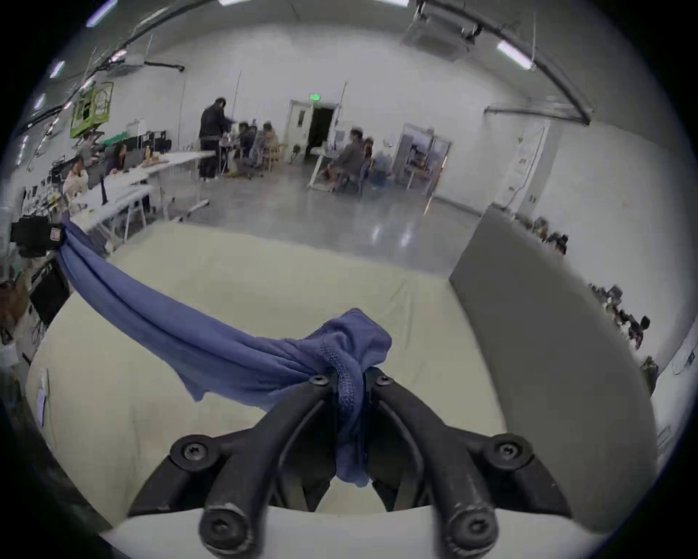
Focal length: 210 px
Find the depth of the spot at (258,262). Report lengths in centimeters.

88.4

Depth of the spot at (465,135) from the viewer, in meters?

4.883

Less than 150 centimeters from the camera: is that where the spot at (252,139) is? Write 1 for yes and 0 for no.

0

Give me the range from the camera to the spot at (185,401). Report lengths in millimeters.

366

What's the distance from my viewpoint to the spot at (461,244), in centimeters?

341.3

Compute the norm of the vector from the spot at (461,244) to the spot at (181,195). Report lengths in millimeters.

4993

